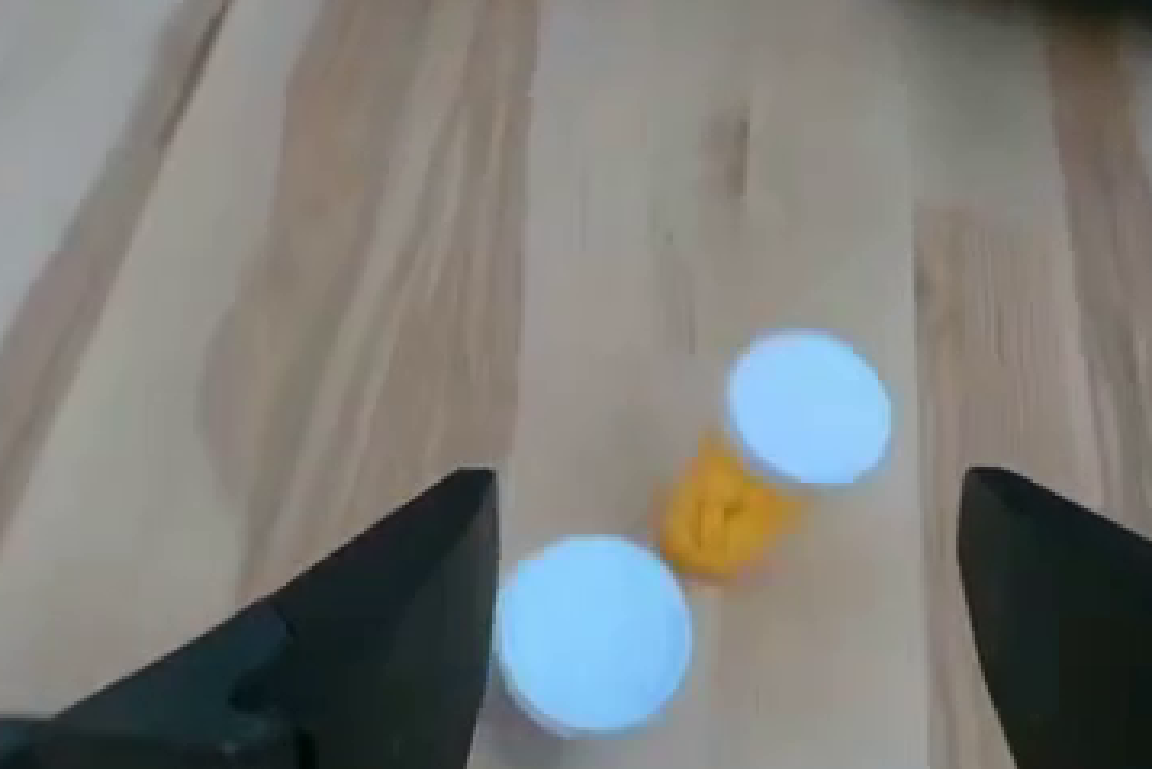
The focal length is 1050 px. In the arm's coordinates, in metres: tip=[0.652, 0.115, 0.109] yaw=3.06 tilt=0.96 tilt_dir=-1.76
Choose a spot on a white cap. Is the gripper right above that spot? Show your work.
White cap: pixel (590, 606)
Where the gripper would land: (633, 615)
Error right in the picture: about -0.005 m
Error up in the picture: about 0.001 m
Picture right, in the arm's axes = (cos(yaw), sin(yaw)) = (cos(3.06), sin(3.06)) = (-0.997, 0.082)
Picture up, in the arm's axes = (-sin(yaw), cos(yaw)) = (-0.082, -0.997)
Move = error right * picture right + error up * picture up = -0.005 * (-0.997, 0.082) + 0.001 * (-0.082, -0.997) = (0.005, -0.001) m
Target = tip + move = (0.652, 0.115) + (0.005, -0.001) = (0.657, 0.114) m
Length of the move = sqrt(0.005^2 + (-0.001)^2) = 0.005 m
Lined up (within 0.02 m)? 0.005 < 0.02, so yes
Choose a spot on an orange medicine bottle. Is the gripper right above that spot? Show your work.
Orange medicine bottle: pixel (799, 442)
Where the gripper would land: (633, 615)
Error right in the picture: about 0.027 m
Error up in the picture: about 0.028 m
Picture right, in the arm's axes = (cos(yaw), sin(yaw)) = (cos(3.06), sin(3.06)) = (-0.997, 0.082)
Picture up, in the arm's axes = (-sin(yaw), cos(yaw)) = (-0.082, -0.997)
Move = error right * picture right + error up * picture up = 0.027 * (-0.997, 0.082) + 0.028 * (-0.082, -0.997) = (-0.029, -0.026) m
Target = tip + move = (0.652, 0.115) + (-0.029, -0.026) = (0.623, 0.089) m
Length of the move = sqrt((-0.029)^2 + (-0.026)^2) = 0.039 m
Lined up (within 0.02 m)? 0.039 >= 0.02, so no
